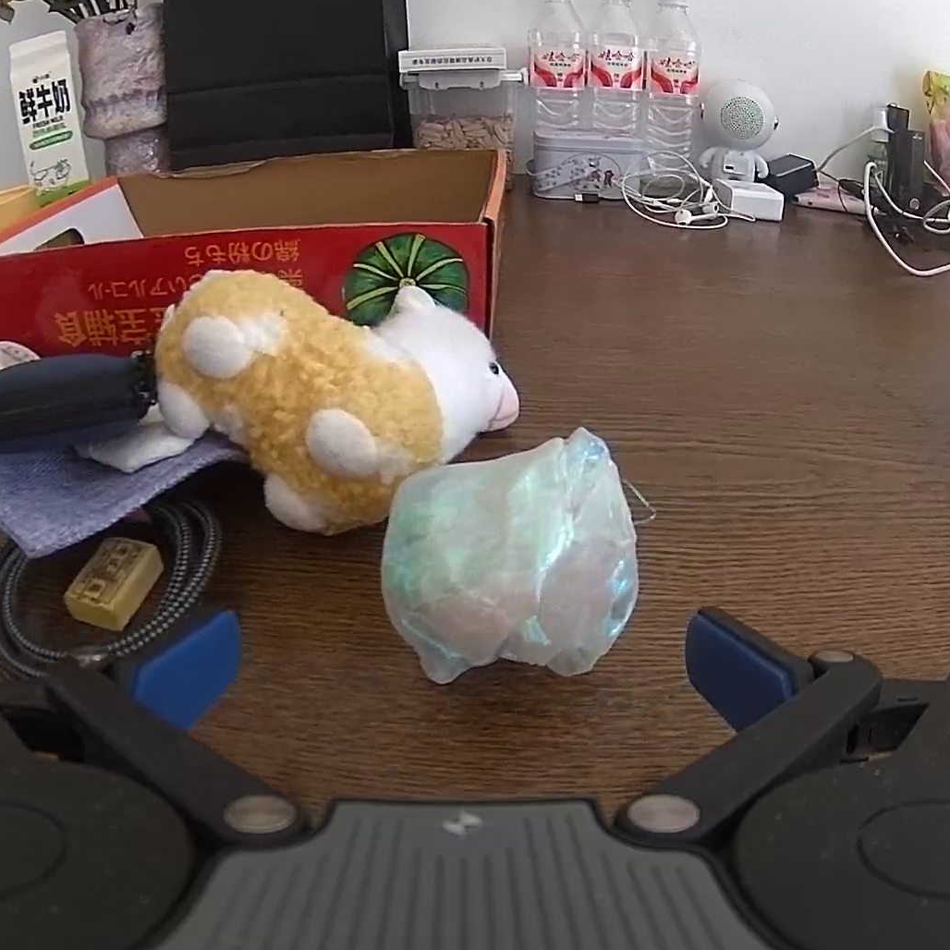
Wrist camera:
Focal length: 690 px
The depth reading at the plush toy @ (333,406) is 7.8 inches.
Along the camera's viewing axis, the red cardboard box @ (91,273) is 12.2 inches out.
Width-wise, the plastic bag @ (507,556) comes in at 2.3 inches.
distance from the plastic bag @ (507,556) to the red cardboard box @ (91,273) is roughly 11.1 inches
